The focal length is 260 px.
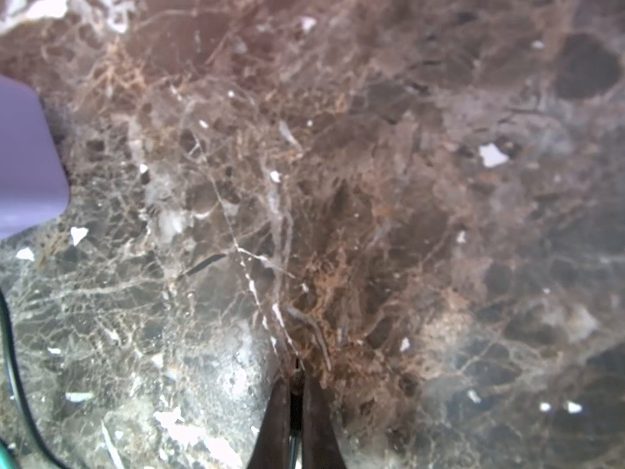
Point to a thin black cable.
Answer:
[8, 324]

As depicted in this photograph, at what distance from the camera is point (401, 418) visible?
0.308 feet

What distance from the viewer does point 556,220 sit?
0.08 metres

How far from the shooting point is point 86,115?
0.09 metres

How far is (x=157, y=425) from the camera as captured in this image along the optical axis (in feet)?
0.34

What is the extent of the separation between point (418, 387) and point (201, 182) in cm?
10.1

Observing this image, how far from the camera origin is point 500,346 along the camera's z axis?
89 mm

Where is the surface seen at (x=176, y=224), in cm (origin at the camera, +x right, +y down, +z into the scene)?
(-5.1, -0.3, 9.4)

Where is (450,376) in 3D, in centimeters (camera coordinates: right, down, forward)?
(4.6, 4.5, 9.1)

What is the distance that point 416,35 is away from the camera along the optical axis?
0.272 ft

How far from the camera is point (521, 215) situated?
0.279 ft

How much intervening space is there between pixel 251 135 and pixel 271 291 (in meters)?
0.05

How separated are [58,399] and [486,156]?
19.0 cm

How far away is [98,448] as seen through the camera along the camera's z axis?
107 millimetres
